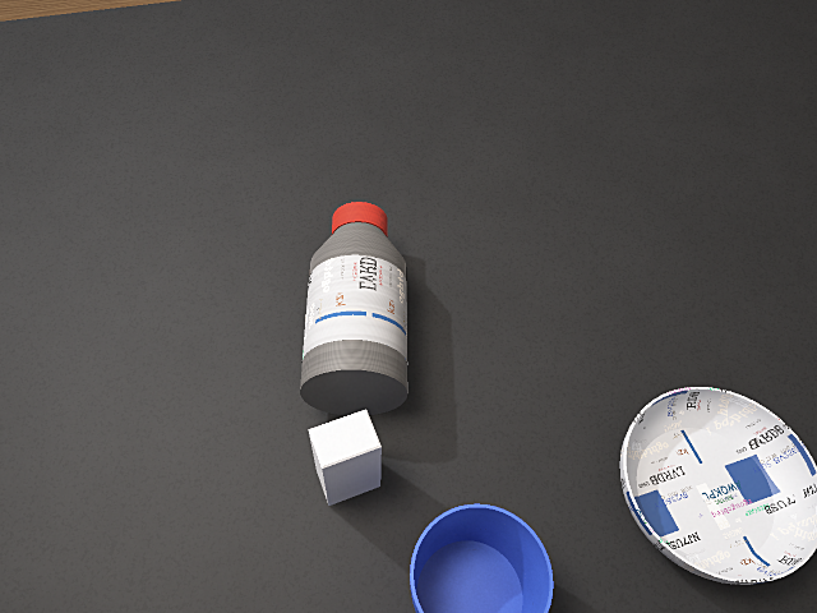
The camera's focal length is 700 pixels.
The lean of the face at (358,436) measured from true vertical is 90 deg.
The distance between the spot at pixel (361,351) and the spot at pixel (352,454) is 4.8 cm.
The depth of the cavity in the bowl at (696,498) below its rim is 2.1 cm.
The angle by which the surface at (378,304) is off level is 26 deg.
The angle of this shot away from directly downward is 33 deg.
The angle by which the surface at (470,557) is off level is 0 deg.
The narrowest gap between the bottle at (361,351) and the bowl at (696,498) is 10.1 cm.
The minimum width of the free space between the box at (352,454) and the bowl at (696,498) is 10.8 cm.
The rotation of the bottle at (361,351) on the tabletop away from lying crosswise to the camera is 89 deg.
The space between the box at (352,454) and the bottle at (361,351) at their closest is 1.9 cm.
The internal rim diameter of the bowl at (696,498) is 8.7 cm.
